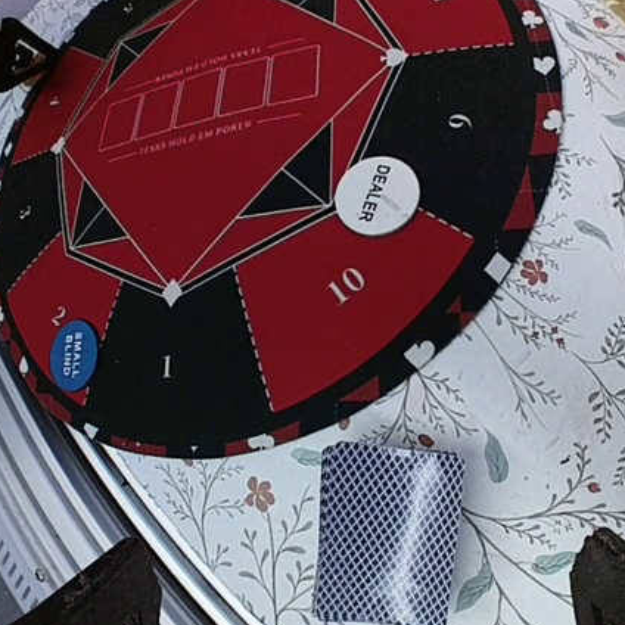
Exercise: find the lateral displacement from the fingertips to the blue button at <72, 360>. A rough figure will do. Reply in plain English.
Laterally, the blue button at <72, 360> lies away from the gripper tips by 19 centimeters to the left.
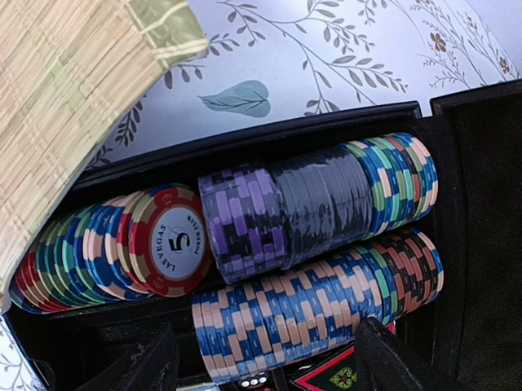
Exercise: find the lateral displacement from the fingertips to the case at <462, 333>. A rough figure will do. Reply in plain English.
Laterally, the case at <462, 333> lies away from the gripper tips by 11 centimeters to the right.
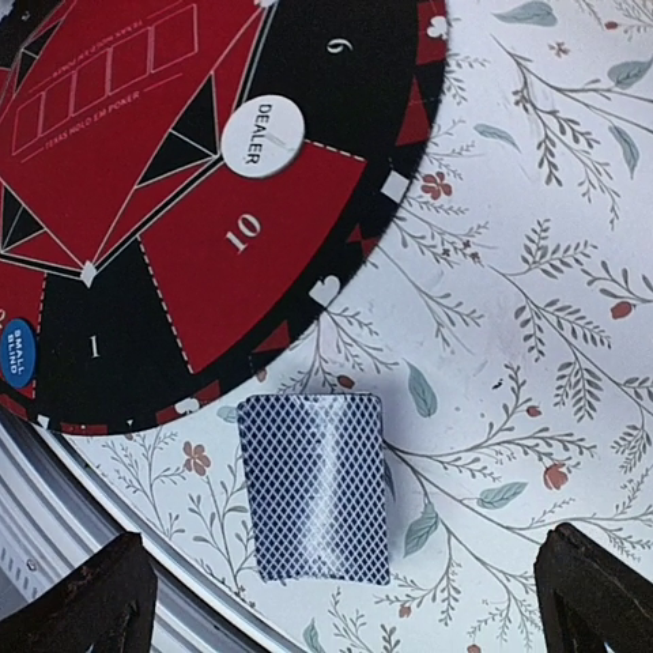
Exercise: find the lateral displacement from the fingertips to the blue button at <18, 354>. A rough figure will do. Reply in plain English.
Laterally, the blue button at <18, 354> lies away from the gripper tips by 23 centimeters to the left.
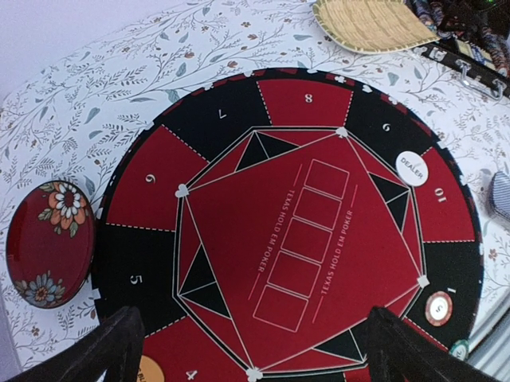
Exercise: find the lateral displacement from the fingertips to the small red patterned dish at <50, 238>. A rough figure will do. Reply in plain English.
Laterally, the small red patterned dish at <50, 238> lies away from the gripper tips by 25 centimeters to the left.
